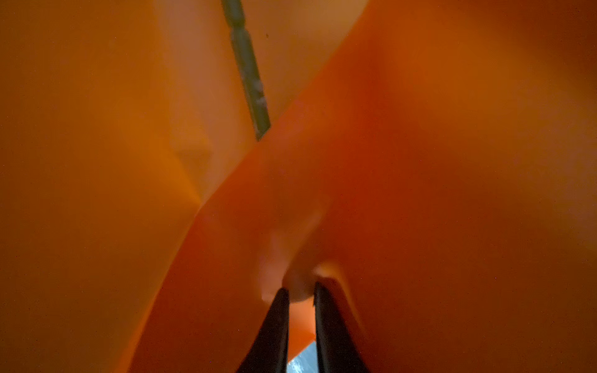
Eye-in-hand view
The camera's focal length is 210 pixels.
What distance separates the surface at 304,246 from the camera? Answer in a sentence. From where the picture was taken, the surface at 304,246 is about 10.5 cm away.
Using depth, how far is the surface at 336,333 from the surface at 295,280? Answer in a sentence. The actual distance between the surface at 336,333 and the surface at 295,280 is close to 3.8 cm.
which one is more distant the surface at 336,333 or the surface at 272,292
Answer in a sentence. In this photo, of the surface at 336,333 and the surface at 272,292, the more distant one is the surface at 272,292.
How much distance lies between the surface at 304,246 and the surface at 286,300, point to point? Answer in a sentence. The actual distance between the surface at 304,246 and the surface at 286,300 is close to 2.6 cm.
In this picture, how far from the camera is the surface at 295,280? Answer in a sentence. The depth at the surface at 295,280 is 10.2 cm.
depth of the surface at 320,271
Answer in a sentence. The surface at 320,271 appears at a camera distance of 9.7 cm.
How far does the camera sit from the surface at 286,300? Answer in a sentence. The surface at 286,300 has a depth from the camera of 8.4 cm.
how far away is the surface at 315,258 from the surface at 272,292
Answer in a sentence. The straight-line distance between the surface at 272,292 and the surface at 315,258 is 2.8 cm.
